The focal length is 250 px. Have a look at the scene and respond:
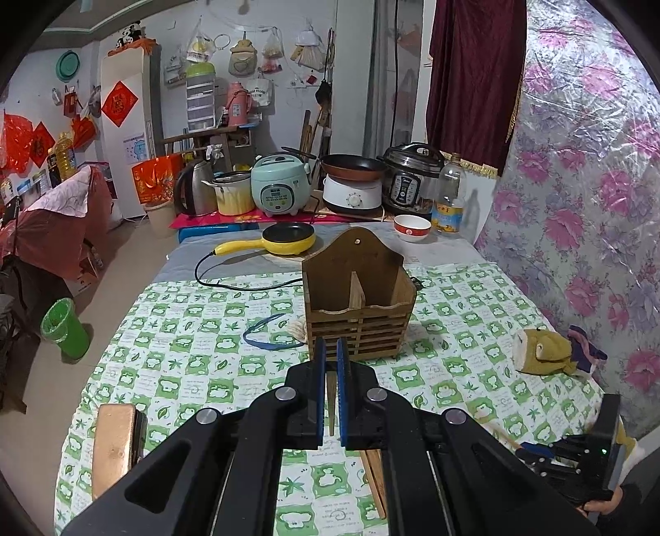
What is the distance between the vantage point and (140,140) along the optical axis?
1474mm

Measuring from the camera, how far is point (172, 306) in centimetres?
47.5

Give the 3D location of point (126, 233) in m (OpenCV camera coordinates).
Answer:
(-1.919, -0.446, 1.768)

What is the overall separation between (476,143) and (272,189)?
2.449 ft

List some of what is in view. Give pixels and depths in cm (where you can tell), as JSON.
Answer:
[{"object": "blue band", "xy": [268, 338]}, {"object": "bowl", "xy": [411, 228], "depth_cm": 72.1}, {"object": "brown wooden utensil holder", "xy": [358, 297], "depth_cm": 32.1}, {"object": "phone", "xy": [114, 445]}, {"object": "yellow pan", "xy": [289, 243], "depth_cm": 65.3}, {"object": "thin chopstick", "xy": [330, 408]}]

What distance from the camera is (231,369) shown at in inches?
13.95

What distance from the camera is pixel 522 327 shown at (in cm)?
43.1

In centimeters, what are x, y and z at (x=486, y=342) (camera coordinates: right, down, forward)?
(29.4, 11.7, 40.6)

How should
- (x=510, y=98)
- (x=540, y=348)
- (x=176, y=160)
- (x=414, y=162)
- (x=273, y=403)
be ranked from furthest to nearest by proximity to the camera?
(x=176, y=160), (x=414, y=162), (x=510, y=98), (x=540, y=348), (x=273, y=403)

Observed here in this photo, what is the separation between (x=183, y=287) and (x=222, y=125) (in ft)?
5.81

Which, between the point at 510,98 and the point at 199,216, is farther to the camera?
the point at 199,216

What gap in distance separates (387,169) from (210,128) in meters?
1.60

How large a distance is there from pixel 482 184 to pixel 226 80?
2201 millimetres

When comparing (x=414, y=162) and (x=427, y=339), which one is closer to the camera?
(x=427, y=339)

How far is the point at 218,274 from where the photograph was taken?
0.58 metres

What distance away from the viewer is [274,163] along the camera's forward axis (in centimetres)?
81.8

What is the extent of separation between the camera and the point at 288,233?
2.287 ft

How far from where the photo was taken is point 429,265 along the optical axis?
25.05 inches
